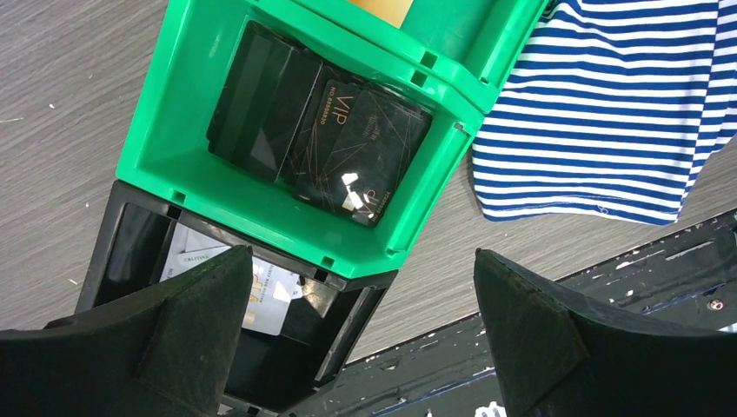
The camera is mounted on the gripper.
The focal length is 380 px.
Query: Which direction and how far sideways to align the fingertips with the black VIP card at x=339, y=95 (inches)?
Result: I'd say 0.7 inches left.
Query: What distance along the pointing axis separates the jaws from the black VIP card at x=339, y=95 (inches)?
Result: Something like 5.3 inches.
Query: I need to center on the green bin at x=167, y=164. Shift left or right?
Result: Left for the green bin at x=167, y=164.
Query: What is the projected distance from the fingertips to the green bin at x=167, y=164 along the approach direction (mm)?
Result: The green bin at x=167, y=164: 77 millimeters.
